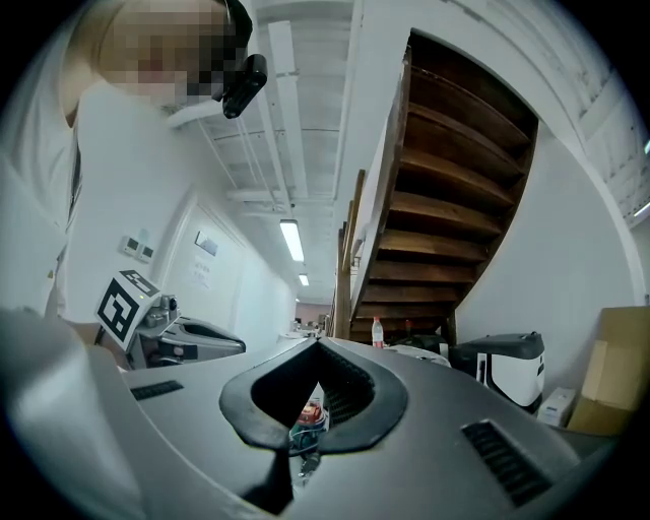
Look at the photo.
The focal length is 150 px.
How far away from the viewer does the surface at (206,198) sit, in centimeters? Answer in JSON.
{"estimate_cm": 108}

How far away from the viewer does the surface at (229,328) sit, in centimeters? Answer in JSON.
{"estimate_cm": 151}

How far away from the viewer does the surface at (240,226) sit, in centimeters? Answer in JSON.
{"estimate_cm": 168}

